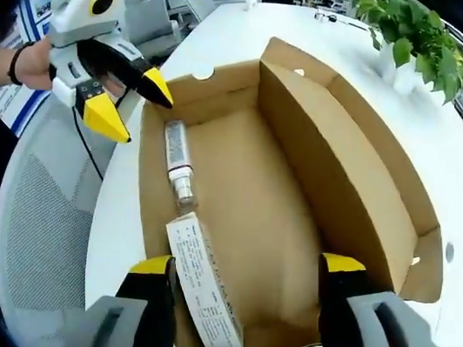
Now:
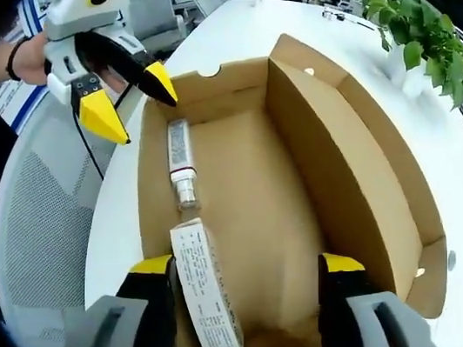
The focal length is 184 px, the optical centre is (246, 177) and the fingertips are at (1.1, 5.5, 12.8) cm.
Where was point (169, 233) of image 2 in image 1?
[165, 227]
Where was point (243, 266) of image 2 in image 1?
[240, 259]
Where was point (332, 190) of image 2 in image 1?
[325, 185]
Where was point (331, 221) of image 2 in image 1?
[325, 217]
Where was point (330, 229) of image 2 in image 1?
[324, 224]
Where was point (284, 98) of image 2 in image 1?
[275, 98]
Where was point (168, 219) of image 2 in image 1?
[167, 215]
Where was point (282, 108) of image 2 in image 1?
[273, 107]
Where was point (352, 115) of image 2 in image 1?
[342, 112]
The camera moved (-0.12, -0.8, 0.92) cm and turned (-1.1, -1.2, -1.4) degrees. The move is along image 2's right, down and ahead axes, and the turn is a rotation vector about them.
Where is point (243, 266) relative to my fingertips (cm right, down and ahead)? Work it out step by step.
Same point in image 1: (240, 259)
Lens distortion: too large to triangulate
Estimated depth ≈ 16.9 cm
Right of the camera ≈ -0.3 cm
Down from the camera ≈ 9.0 cm
Offset = (right, down, depth) − fingertips = (-0.3, 9.0, 16.9) − (1.1, 5.5, 12.8) = (-1.4, 3.5, 4.1) cm
Between the fingers? no
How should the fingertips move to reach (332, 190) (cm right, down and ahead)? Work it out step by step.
Same point in image 1: (325, 185)
Lens distortion: too large to triangulate
Estimated depth ≈ 14.9 cm
Right of the camera ≈ 7.6 cm
Down from the camera ≈ 1.1 cm
Offset = (right, down, depth) − fingertips = (7.6, 1.1, 14.9) − (1.1, 5.5, 12.8) = (6.5, -4.4, 2.1) cm
Between the fingers? no
